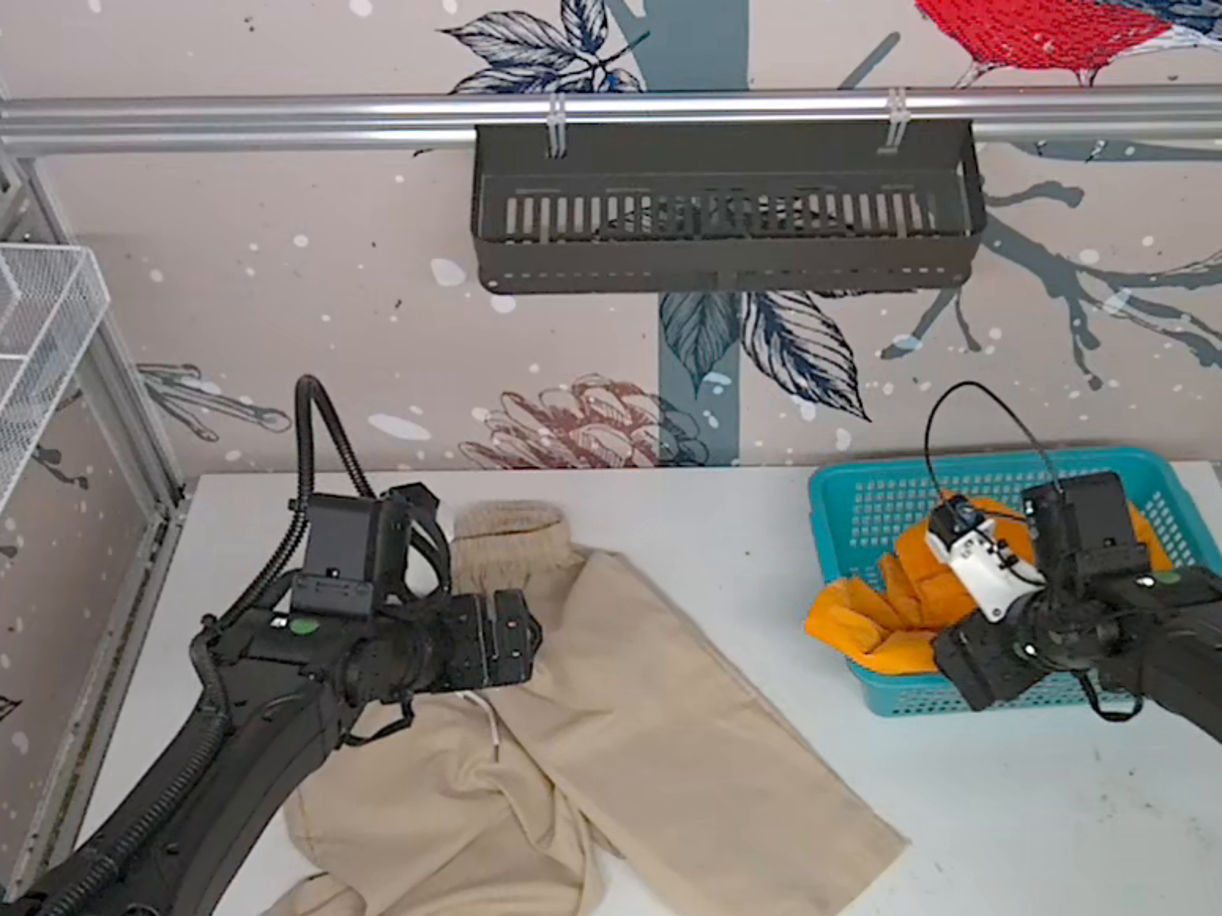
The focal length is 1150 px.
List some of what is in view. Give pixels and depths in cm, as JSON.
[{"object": "aluminium horizontal frame bar", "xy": [727, 117], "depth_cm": 92.1}, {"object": "black hanging wire basket", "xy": [551, 218], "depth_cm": 95.1}]
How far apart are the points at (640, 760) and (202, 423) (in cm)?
60.7
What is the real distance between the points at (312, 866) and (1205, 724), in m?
0.67
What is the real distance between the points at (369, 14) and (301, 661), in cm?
57.2
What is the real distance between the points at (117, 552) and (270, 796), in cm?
74.6
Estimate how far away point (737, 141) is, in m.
0.93
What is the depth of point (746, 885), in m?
0.91
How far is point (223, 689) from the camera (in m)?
0.59
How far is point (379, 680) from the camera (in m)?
0.66
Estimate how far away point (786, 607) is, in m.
1.11
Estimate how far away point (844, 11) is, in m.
0.92
